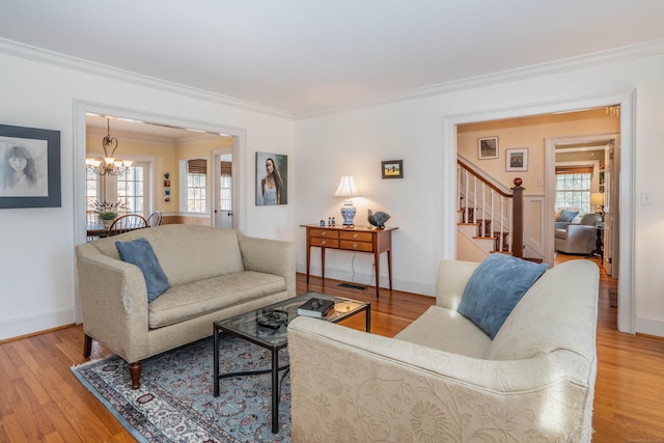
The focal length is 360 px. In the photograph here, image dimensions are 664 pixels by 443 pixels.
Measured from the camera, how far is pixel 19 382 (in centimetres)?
227

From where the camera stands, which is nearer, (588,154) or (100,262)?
(100,262)

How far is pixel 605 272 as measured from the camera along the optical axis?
5.54 metres

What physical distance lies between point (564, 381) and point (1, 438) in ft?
7.90

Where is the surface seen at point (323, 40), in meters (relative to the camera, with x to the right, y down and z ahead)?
(-0.07, -1.42, 2.85)

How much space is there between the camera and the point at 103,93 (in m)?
3.44

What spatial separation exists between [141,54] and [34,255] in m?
1.95

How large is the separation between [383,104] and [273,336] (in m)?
3.38

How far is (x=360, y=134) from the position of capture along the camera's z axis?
185 inches

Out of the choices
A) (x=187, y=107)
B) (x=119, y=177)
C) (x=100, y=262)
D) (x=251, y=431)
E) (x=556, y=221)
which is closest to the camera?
(x=251, y=431)

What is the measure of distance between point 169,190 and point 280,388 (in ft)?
20.9

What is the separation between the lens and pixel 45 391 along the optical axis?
216 centimetres

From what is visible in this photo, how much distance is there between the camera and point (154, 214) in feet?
19.8

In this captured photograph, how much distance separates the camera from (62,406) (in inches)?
79.4

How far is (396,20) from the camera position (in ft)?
8.31

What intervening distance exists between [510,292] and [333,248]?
2945 millimetres

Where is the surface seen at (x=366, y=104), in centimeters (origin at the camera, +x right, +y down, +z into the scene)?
(44, -147, 456)

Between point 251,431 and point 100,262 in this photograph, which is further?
point 100,262

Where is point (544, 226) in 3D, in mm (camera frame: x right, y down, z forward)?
(3445, 84, 5895)

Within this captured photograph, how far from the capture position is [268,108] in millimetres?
4898

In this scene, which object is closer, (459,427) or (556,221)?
(459,427)

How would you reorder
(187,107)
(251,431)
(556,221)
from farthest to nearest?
(556,221) → (187,107) → (251,431)

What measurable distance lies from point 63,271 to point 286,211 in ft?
9.18
